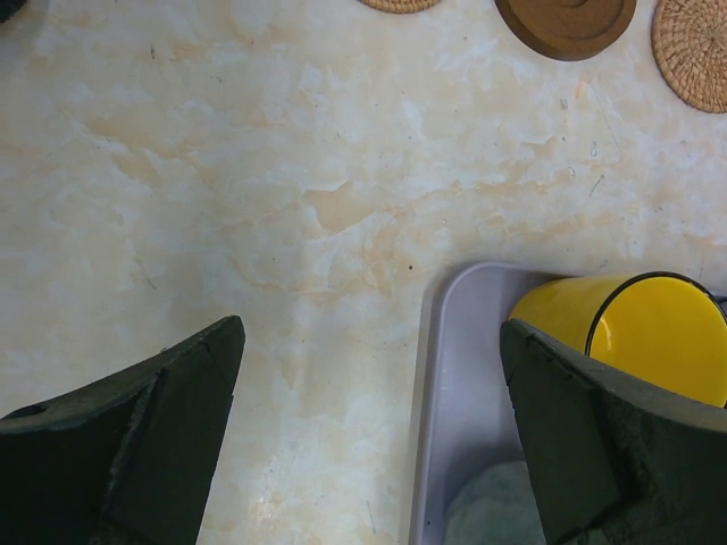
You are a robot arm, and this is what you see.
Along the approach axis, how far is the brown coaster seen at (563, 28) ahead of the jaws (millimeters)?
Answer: 239
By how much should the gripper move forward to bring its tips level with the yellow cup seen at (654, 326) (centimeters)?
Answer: 5.9
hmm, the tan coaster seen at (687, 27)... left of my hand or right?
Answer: right
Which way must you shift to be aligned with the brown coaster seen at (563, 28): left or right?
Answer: right
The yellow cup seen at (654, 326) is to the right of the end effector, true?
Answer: yep
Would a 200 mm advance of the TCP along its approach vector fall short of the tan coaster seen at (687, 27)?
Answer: yep
